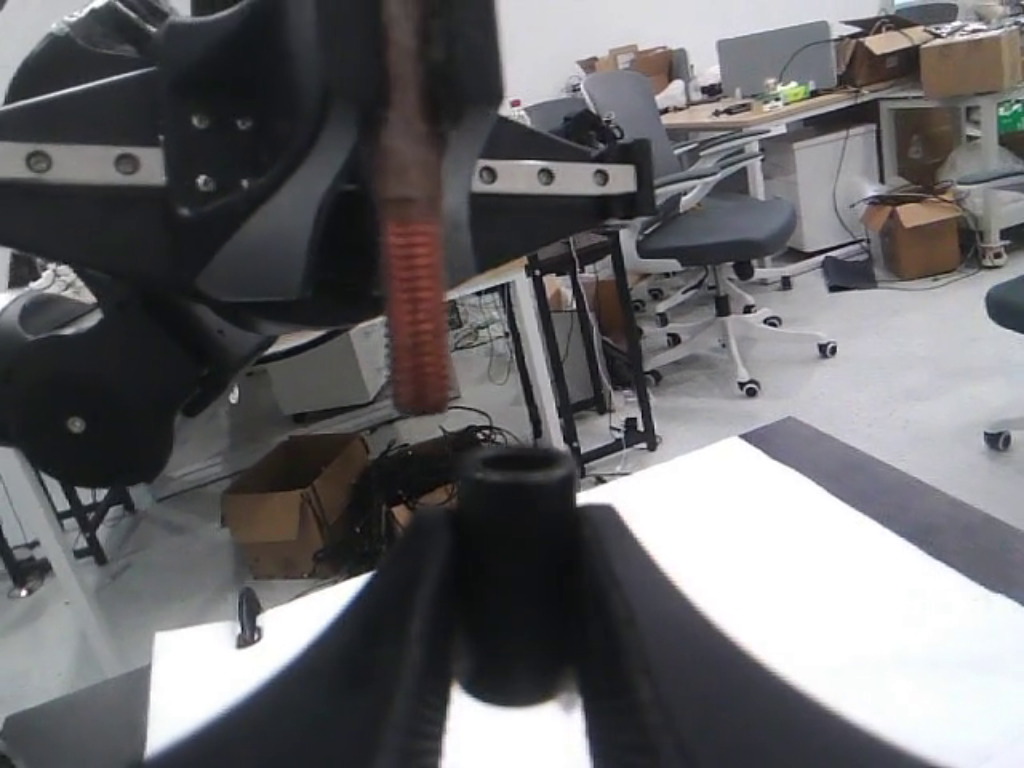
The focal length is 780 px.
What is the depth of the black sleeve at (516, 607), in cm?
10.5
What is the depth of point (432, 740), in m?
0.093
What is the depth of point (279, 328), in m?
0.187
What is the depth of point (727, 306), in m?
2.943
